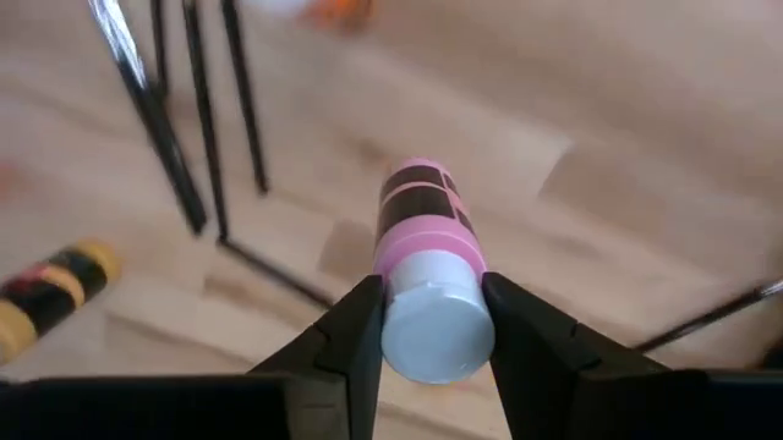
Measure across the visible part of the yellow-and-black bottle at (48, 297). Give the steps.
Actual size: about 3.3 cm
Endpoints: (26, 269), (64, 318)
Size in the image = sqrt((64 - 26)^2 + (318 - 269)^2) = 62 px
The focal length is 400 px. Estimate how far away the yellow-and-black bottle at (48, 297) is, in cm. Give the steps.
Depth = focal length * actual size / size in the image = 400 * 3.3 / 62 = 21.3 cm
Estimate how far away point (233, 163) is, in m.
0.22
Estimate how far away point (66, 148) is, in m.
0.22
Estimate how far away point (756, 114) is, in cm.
20.6
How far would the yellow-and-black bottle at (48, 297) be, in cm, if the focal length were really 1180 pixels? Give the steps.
Depth = focal length * actual size / size in the image = 1180 * 3.3 / 62 = 62.8 cm
